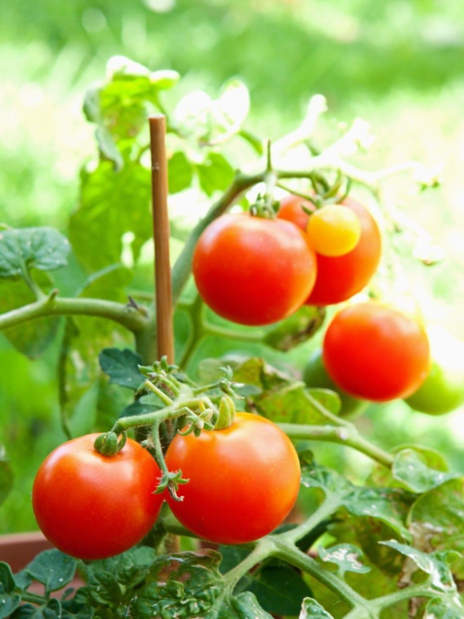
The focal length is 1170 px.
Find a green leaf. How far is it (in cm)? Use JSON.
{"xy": [275, 390], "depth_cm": 64.1}
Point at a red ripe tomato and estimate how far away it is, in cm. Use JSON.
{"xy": [235, 479], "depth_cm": 48.5}
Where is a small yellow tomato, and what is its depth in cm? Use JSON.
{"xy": [333, 230], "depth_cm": 56.7}
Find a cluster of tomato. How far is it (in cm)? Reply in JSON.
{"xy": [132, 478], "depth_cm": 48.5}
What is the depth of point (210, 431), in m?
0.491
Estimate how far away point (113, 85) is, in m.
0.654
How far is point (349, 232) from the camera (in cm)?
56.5
